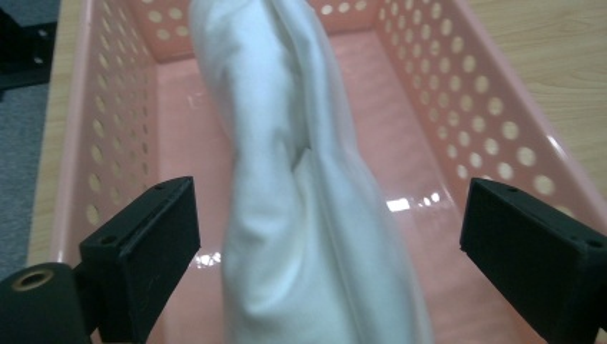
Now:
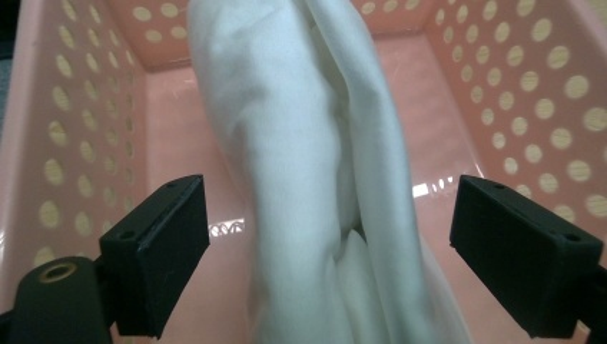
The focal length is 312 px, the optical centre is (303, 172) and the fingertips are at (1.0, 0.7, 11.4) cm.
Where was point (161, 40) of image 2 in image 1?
[168, 38]
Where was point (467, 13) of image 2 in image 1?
[397, 8]
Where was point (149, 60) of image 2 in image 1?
[160, 55]
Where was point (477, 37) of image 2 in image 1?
[405, 25]
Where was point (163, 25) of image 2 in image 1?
[170, 25]
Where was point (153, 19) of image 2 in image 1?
[163, 20]
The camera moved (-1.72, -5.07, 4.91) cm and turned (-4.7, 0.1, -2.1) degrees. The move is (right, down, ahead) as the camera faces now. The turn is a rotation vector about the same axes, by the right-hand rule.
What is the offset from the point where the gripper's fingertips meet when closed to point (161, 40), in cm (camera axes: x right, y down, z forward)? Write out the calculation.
In image 1: (168, 38)
Lens distortion: small
Corrected for the turn = (168, 38) rotated by (4.7, -0.1, 2.1) degrees = (168, 1)
Shift in y = 1 - 40 = -39 px
Pixels from centre = 1 - 172 = -171 px
Depth = (focal length · move down - pixels from centre · move ahead) / shift = (312 · (-5.07) - (-171) · 4.91) / (-39) = (-1581.84 - (-839.61)) / (-39) = -742.23 / (-39) = 19.0 cm
Right of the camera ≈ -8.8 cm
Down from the camera ≈ -8.1 cm
From the fingertips = (right, down, depth) - fingertips = (-8.8, -8.1, 19.0) - (1.0, 0.7, 11.4) = (-9.8, -8.8, 7.6) cm
Would the fingertips close on that exact spot? no
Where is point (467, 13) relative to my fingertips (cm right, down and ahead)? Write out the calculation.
In image 1: (397, 8)
Lens distortion: small
Corrected for the turn = (397, 8) rotated by (4.7, -0.1, 2.1) degrees = (408, -22)
Shift in x = 408 - 467 = -59 px
Pixels from centre = 408 - 303 = 105 px
Depth = (focal length · move right - pixels from centre · move ahead) / shift = (312 · (-1.72) - 105 · 4.91) / (-59) = (-536.64 - 515.55) / (-59) = -1052.19 / (-59) = 17.8 cm
Right of the camera ≈ 9.5 cm
Down from the camera ≈ -9.2 cm
From the fingertips = (right, down, depth) - fingertips = (9.5, -9.2, 17.8) - (1.0, 0.7, 11.4) = (8.5, -9.9, 6.4) cm
Would the fingertips close on that exact spot? no
